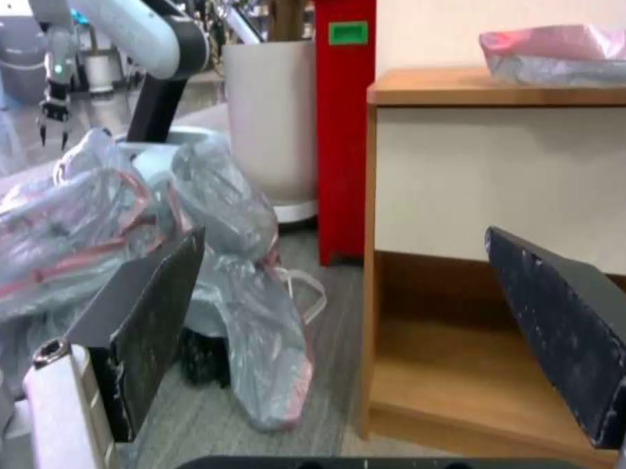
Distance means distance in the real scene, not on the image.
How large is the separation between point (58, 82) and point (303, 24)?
879mm

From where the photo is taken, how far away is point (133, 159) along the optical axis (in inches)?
44.02

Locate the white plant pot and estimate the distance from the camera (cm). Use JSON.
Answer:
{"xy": [271, 118], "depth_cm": 100.6}

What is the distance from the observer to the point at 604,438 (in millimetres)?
75

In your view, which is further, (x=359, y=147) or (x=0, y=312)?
(x=359, y=147)

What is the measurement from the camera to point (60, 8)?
108.5 centimetres

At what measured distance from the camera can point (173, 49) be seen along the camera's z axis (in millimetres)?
1082

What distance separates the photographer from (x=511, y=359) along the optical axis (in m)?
0.610

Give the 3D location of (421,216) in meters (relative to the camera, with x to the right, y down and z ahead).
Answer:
(0.137, -0.017, 0.433)

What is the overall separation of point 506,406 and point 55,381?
61.1 cm

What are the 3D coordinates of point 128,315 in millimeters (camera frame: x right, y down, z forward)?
(-44, 14, 81)

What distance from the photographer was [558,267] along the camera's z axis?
0.089 m

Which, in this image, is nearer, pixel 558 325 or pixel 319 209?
pixel 558 325

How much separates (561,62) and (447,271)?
0.495 metres

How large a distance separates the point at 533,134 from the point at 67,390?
0.430 metres

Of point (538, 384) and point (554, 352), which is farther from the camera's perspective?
point (538, 384)

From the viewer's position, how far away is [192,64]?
3.856 ft

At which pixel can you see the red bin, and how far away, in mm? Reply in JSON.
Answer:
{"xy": [342, 118], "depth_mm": 877}

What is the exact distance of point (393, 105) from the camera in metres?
0.402
